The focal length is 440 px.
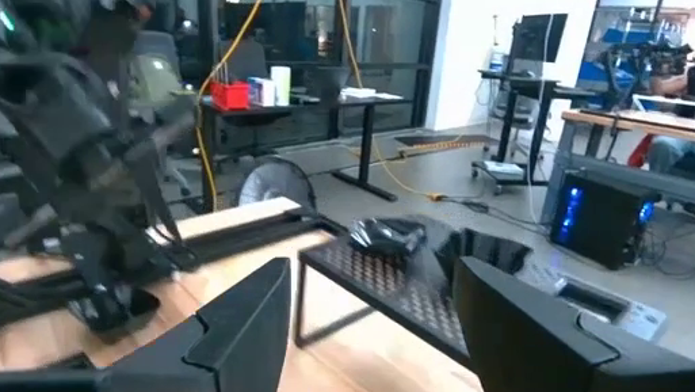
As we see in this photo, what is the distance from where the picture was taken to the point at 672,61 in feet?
9.994

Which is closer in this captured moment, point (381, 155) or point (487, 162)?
point (487, 162)

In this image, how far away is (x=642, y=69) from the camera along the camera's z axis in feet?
10.313

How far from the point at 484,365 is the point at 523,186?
3.921 m

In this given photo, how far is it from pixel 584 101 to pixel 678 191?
968mm

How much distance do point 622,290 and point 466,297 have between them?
2779 mm

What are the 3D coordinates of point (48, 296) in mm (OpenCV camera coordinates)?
(-405, 136, 578)

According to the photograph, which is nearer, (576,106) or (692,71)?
(692,71)

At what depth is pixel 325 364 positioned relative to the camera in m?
0.526

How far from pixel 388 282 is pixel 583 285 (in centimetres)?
19.6

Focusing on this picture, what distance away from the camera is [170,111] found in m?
0.356

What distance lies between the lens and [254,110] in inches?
94.34

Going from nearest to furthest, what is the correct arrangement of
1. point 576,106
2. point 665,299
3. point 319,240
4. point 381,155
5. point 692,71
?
point 319,240 < point 665,299 < point 692,71 < point 576,106 < point 381,155

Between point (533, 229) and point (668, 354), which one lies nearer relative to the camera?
point (668, 354)

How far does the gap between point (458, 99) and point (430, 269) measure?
517.7 centimetres

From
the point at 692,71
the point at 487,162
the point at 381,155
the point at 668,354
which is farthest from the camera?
the point at 381,155

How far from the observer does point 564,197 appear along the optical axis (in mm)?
2838

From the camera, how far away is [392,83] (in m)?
5.160

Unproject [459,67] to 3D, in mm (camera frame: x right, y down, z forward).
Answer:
(1329, -1522, 5226)

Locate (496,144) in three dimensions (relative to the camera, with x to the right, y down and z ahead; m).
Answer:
(1.501, -0.518, 4.462)

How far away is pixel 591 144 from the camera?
129.28 inches

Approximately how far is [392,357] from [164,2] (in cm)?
363.7

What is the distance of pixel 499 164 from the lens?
386.3 cm
